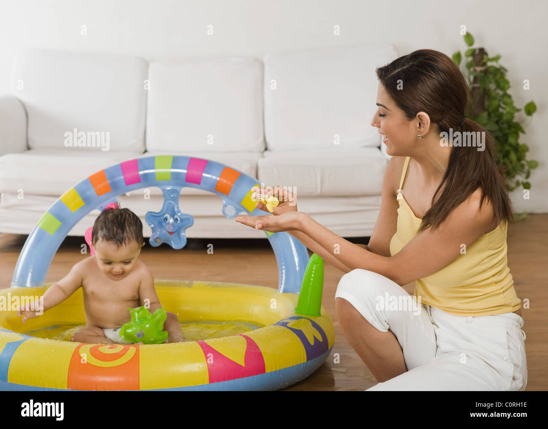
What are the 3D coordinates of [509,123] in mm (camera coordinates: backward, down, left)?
(-3678, -545, -1416)

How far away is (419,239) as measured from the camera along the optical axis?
1279 millimetres

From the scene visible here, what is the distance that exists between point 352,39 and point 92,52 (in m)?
1.59

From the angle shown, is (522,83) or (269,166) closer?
(269,166)

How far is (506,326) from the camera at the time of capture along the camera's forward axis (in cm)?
127

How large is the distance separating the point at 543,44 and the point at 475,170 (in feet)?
10.0

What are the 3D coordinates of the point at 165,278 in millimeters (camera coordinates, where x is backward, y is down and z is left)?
(-2635, 274, 469)

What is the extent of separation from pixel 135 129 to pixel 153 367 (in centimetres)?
231

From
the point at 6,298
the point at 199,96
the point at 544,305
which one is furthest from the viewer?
the point at 199,96

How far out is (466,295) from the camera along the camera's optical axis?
4.32ft

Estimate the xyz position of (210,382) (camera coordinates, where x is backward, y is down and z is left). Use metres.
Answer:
(-1.42, 0.39, 0.15)

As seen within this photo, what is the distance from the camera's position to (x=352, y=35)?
3779 millimetres

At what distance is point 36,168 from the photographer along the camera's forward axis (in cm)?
289

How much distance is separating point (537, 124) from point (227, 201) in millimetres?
2718

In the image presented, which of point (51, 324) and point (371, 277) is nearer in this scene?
point (371, 277)

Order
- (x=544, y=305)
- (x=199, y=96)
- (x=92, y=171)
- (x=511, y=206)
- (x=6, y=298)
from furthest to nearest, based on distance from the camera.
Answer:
1. (x=199, y=96)
2. (x=92, y=171)
3. (x=544, y=305)
4. (x=6, y=298)
5. (x=511, y=206)

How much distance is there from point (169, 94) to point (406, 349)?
99.1 inches

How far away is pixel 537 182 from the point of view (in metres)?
3.98

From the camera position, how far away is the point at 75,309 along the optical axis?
200cm

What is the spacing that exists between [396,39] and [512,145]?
956 millimetres

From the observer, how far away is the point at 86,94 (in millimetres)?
3469

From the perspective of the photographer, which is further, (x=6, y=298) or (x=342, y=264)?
(x=6, y=298)

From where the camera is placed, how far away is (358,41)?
12.4 ft
